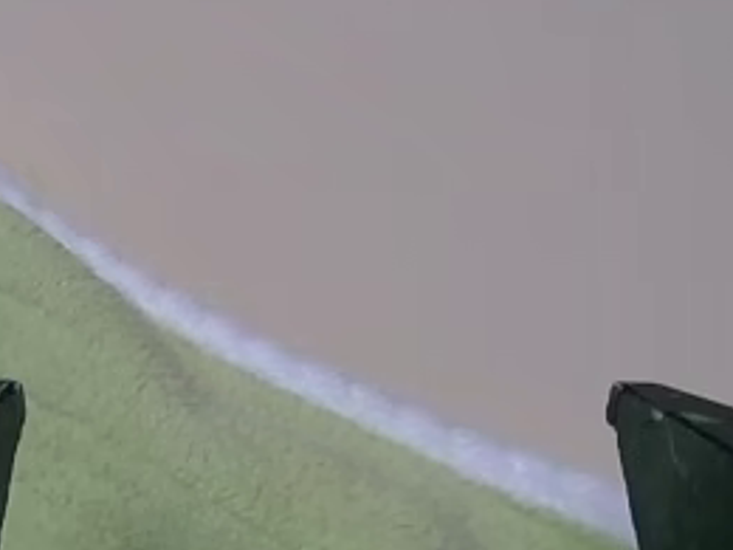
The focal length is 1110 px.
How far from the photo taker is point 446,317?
0.242 metres

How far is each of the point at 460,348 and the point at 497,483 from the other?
3.2 cm

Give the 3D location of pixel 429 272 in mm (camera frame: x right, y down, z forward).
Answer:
(13, 0, 249)

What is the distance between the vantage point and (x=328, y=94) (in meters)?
0.279

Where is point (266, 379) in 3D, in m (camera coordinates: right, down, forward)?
(-0.020, 0.021, 0.224)

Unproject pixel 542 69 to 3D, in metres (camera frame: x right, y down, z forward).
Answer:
(0.044, -0.052, 0.298)

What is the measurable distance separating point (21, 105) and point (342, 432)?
112mm

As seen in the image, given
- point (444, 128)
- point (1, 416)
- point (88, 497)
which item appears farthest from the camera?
point (444, 128)

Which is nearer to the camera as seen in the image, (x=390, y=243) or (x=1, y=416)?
(x=1, y=416)

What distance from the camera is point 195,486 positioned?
0.206 meters

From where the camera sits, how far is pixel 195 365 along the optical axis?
0.223 metres

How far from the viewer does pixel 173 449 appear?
0.209m

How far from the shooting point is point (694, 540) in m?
0.108

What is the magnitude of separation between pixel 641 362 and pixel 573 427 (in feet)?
0.079

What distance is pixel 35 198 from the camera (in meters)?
0.242

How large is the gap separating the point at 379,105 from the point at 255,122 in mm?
32

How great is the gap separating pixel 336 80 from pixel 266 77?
0.058 ft

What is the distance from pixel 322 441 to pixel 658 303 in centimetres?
8.4

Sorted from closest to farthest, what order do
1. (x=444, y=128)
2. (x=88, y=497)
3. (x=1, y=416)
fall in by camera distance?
(x=1, y=416) < (x=88, y=497) < (x=444, y=128)

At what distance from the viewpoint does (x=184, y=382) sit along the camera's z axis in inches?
8.65

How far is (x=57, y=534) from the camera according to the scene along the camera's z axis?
193 millimetres

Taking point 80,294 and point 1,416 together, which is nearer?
point 1,416
